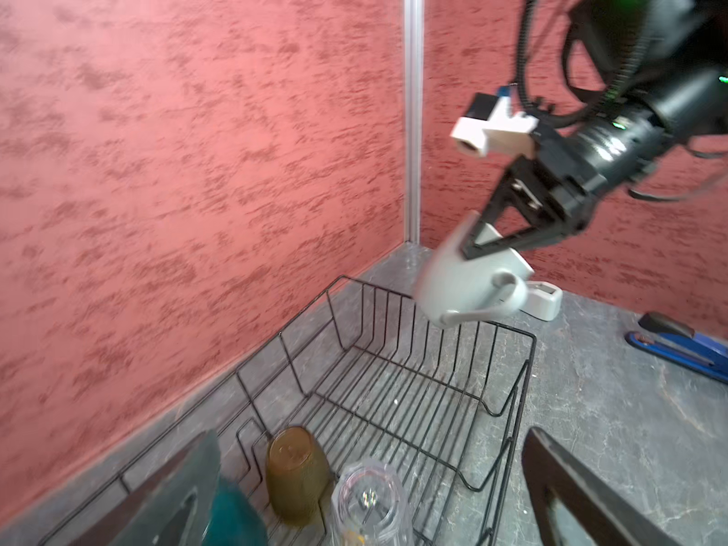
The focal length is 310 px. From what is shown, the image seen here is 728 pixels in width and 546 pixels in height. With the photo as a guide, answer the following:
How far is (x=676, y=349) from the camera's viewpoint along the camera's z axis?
496 mm

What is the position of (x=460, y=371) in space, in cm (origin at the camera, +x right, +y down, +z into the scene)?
(16.4, 15.7, 52.2)

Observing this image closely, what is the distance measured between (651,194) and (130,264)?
2.888ft

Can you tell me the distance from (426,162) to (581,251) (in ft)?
1.429

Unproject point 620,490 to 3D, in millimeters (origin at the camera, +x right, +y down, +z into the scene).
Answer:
(308, 244, 362)

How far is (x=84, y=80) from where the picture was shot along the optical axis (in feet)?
1.120

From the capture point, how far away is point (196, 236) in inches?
18.98

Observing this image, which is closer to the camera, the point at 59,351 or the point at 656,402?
the point at 59,351

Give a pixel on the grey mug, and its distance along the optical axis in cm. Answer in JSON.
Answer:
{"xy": [465, 287], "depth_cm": 28.4}

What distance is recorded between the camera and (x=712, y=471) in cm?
37.0

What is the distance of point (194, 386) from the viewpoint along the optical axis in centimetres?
55.1

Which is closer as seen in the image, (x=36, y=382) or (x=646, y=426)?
(x=36, y=382)

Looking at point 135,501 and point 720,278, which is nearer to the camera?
point 135,501

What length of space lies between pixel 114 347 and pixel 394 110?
719 mm

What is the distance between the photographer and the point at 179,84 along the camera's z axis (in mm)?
407

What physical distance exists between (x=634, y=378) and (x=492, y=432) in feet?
0.864

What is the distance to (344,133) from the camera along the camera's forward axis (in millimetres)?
655

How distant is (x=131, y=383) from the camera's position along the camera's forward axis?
47.5cm
